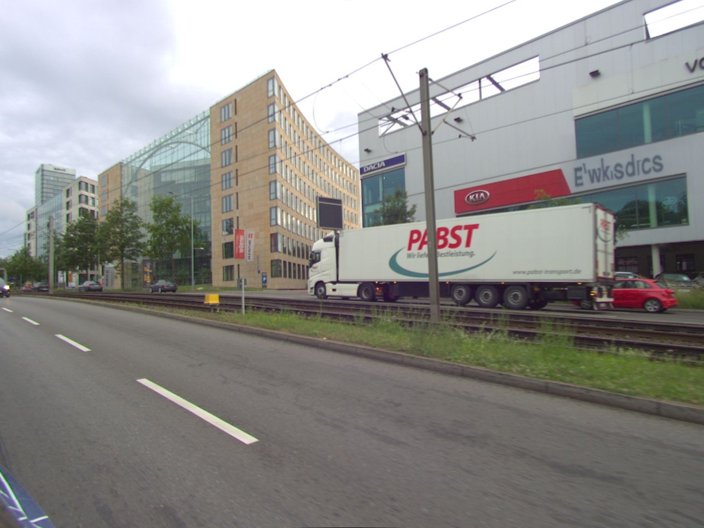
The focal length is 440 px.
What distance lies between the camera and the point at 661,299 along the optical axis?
17584mm

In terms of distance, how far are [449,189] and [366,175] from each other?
1067 centimetres

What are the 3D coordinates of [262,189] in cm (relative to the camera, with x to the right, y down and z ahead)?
(-1230, -990, 6007)

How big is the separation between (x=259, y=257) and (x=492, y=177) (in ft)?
112

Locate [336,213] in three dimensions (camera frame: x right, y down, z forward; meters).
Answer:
(-1.24, -3.84, 34.57)

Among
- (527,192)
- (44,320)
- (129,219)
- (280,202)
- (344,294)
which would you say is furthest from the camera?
(129,219)

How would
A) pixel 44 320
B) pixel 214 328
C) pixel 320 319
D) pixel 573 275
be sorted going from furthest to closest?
1. pixel 573 275
2. pixel 44 320
3. pixel 320 319
4. pixel 214 328

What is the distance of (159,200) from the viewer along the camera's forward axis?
2135 inches

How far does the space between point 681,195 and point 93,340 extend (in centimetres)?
3304

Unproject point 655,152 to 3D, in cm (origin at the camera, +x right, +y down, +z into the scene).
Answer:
(1999, -713, 2896)

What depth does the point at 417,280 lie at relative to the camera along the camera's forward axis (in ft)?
70.5

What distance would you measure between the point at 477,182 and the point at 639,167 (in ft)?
39.9

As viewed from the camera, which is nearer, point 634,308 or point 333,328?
point 333,328

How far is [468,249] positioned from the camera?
19.7 m

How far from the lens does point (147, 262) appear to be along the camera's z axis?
6141 cm

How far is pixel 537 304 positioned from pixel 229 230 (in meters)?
55.1

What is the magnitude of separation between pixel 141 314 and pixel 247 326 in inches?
267

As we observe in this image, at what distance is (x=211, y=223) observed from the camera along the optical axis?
227ft

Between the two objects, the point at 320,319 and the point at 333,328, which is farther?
the point at 320,319

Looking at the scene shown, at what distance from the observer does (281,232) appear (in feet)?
195

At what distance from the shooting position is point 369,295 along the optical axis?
77.2 feet

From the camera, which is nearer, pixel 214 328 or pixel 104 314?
pixel 214 328

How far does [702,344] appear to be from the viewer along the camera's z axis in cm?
848
